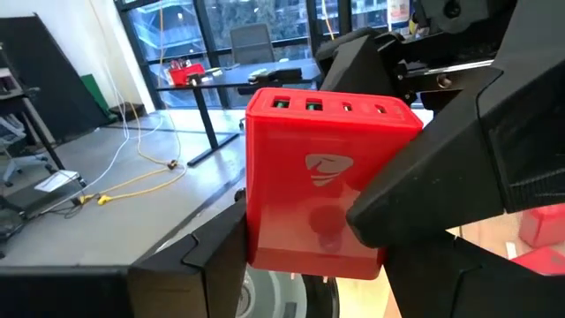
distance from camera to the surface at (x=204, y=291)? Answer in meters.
0.061 m
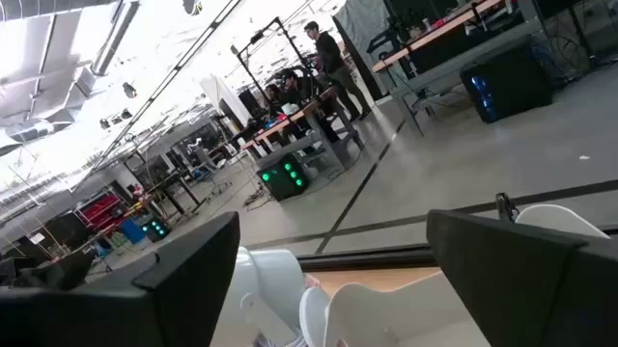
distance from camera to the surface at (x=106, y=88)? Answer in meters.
4.580 m
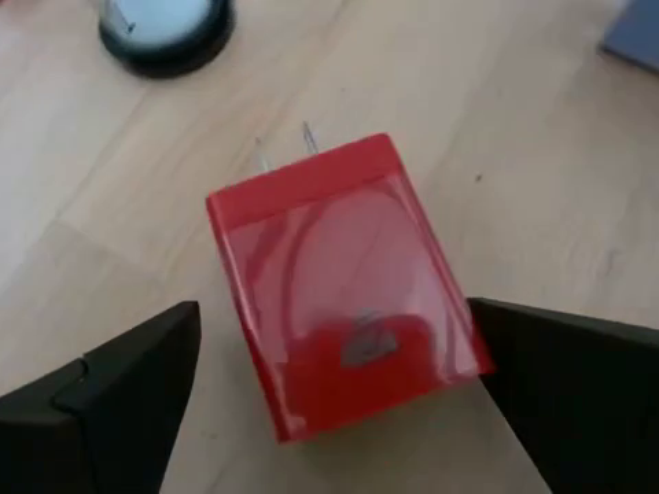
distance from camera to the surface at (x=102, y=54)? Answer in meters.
0.148 m
